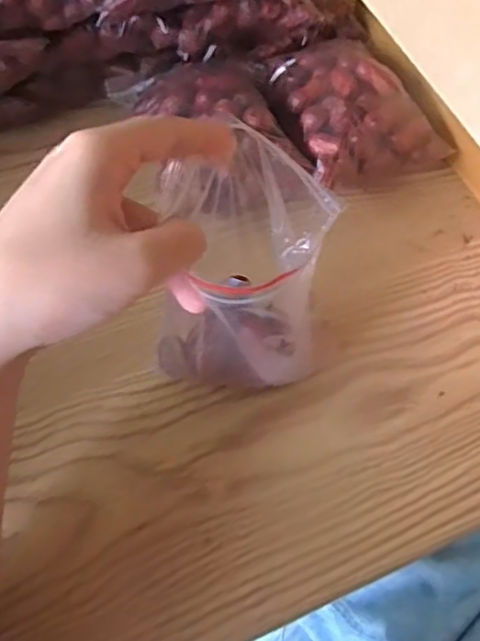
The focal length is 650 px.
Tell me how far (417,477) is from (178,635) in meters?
0.163

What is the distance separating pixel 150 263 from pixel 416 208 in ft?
1.064

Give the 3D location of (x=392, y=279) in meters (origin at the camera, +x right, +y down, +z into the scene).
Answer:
(0.114, -0.031, 0.477)

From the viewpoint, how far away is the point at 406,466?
41.4 cm

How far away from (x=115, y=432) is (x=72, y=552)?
2.81 inches

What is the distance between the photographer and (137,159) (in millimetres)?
265

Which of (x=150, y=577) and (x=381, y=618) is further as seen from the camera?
(x=381, y=618)

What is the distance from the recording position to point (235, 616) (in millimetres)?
387

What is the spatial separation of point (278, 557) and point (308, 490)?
4.1cm

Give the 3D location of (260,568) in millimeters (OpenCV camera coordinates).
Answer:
(14, 140, 396)

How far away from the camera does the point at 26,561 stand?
40.4cm

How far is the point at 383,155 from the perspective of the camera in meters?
0.490

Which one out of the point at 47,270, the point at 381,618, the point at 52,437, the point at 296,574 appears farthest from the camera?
the point at 381,618

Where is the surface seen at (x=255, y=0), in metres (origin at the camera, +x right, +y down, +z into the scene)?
(0.013, -0.259, 0.503)

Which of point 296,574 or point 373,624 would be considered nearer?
point 296,574

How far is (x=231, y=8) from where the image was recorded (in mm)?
497

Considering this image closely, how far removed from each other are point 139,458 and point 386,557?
0.160m

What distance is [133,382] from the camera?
1.482ft

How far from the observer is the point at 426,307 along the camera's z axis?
464mm

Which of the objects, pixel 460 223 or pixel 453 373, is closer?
pixel 453 373

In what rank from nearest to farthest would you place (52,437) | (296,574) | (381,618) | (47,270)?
1. (47,270)
2. (296,574)
3. (52,437)
4. (381,618)

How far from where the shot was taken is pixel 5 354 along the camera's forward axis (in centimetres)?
23.8

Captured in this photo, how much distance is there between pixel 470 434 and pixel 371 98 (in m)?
0.257
